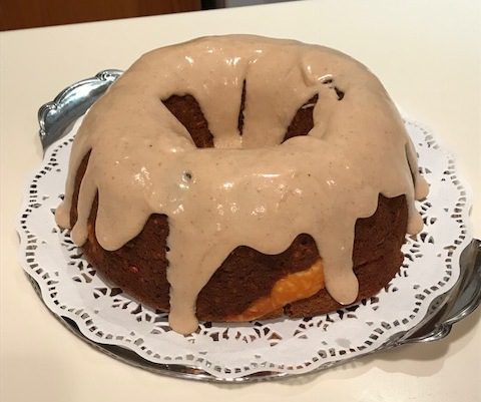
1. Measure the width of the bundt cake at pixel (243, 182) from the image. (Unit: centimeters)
Approx. 24 cm
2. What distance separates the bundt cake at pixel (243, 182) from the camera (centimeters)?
Approx. 74 cm
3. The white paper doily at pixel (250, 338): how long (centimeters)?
Approx. 28 cm
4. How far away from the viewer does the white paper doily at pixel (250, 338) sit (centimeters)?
Approx. 77 cm
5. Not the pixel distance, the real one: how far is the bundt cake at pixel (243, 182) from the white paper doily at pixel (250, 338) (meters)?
Approx. 0.11 m
